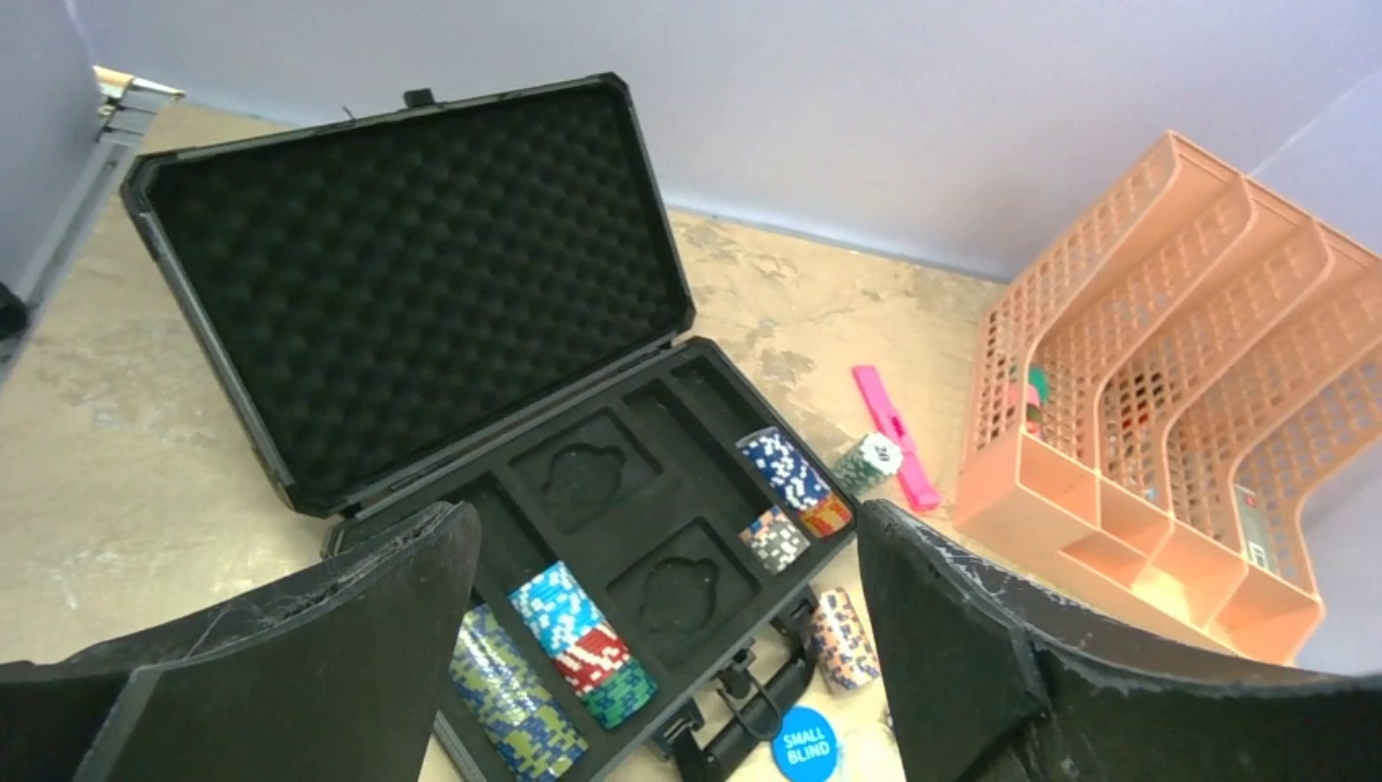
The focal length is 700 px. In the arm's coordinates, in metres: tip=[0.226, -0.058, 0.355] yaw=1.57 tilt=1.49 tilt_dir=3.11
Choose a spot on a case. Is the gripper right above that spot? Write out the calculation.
Case: pixel (419, 261)
Spot straight below the gripper: (483, 776)
Offset right in the picture ~ -0.105 m
Offset up in the picture ~ 0.279 m
Picture right, in the arm's axes = (cos(yaw), sin(yaw)) = (cos(1.57), sin(1.57)) = (0.001, 1.000)
Picture up, in the arm's axes = (-sin(yaw), cos(yaw)) = (-1.000, 0.001)
Move = offset right * picture right + offset up * picture up = -0.105 * (0.001, 1.000) + 0.279 * (-1.000, 0.001) = (-0.279, -0.105) m
Goal = tip + move = (0.226, -0.058) + (-0.279, -0.105) = (-0.053, -0.163) m
Length of the move = sqrt((-0.279)**2 + (-0.105)**2) = 0.298 m
Lined up (within 0.02 m)? 0.298 >= 0.02, so no
